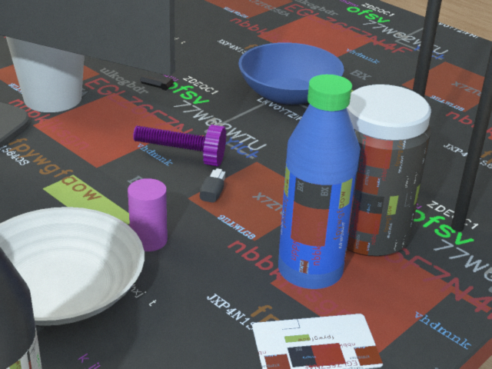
Q1. Is the hex key seen at (157,82) or is the jar seen at (387,167) the farther one from the camera?
A1. the hex key

Q2. What is the Euclidean distance between the hex key seen at (157,82) and the surface at (380,134)?
A2. 0.362 m

Q3. From this vantage point, how far off is the bowl seen at (72,260)?
A3. 0.664 m

Q4. Along the viewing direction, how far away is the surface at (161,2)?
A4. 0.612 m

Q5. What's the depth to the surface at (82,217)?
A5. 0.679 m

Q6. Give me the depth of the surface at (402,152).
A6. 0.626 m

Q7. From where this photo was taken, how far away is the surface at (4,308)?
A7. 0.410 m

Q8. I'm wondering how far the bowl seen at (72,260) is from the jar seen at (387,167).
A8. 0.259 m

